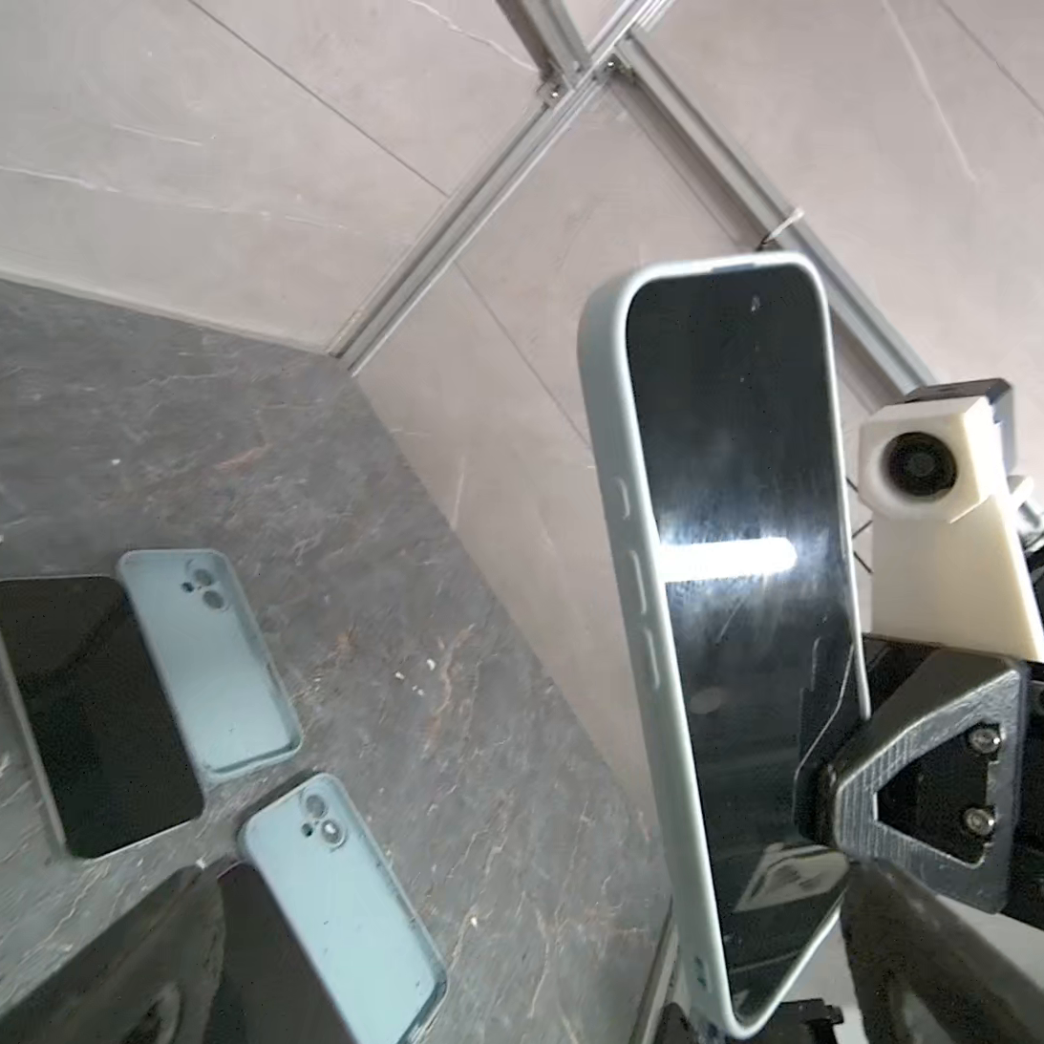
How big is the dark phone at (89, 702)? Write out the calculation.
Real span ~ 14.6 cm
Endpoints: (42, 578), (141, 839)
Span in pixels = sqrt((141 - 42)**2 + (839 - 578)**2) = 279 px
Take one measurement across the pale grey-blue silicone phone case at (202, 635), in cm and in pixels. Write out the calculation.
Real span ~ 15.1 cm
Endpoints: (168, 550), (255, 767)
Span in pixels = sqrt((255 - 168)**2 + (767 - 550)**2) = 234 px
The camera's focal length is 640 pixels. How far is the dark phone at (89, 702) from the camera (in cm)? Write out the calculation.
Distance = focal length * real span / span in pixels = 640 * 14.6 / 279 = 33.5 cm
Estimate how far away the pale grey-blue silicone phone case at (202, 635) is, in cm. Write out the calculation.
Distance = focal length * real span / span in pixels = 640 * 15.1 / 234 = 41.3 cm
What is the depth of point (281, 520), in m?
0.55
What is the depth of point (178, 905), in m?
0.09
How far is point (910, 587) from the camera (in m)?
0.21
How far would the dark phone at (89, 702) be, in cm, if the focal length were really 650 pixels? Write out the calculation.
Distance = focal length * real span / span in pixels = 650 * 14.6 / 279 = 34.0 cm
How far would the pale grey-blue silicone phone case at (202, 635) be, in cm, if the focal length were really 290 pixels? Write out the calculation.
Distance = focal length * real span / span in pixels = 290 * 15.1 / 234 = 18.7 cm
